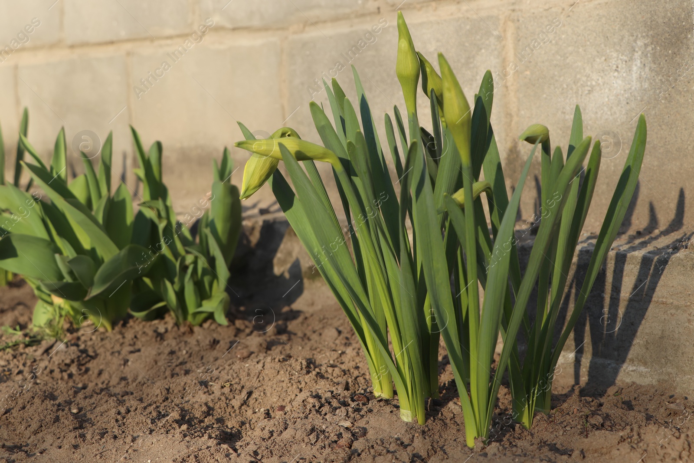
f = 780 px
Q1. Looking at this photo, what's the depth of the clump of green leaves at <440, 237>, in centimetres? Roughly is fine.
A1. 53 cm.

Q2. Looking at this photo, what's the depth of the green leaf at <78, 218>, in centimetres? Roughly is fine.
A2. 71 cm.

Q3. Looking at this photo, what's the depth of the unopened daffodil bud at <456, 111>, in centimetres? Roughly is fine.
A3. 48 cm.

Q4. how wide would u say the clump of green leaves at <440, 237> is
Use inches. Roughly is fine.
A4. 11 in.

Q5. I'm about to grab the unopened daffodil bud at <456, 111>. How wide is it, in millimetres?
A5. 16 mm.

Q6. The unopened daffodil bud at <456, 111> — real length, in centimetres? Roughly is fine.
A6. 7 cm.

